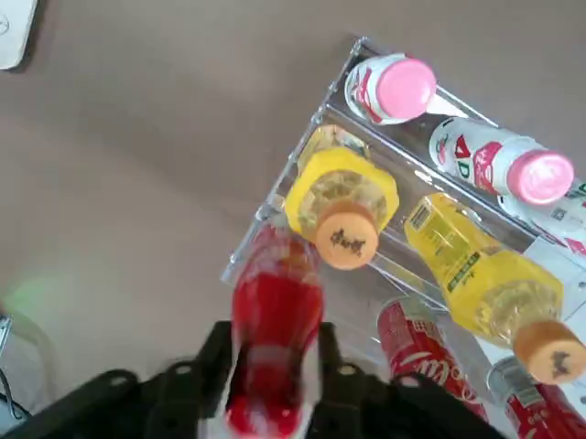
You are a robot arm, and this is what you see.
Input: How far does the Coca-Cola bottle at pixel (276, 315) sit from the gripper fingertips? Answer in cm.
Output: Estimated at 1.9 centimeters.
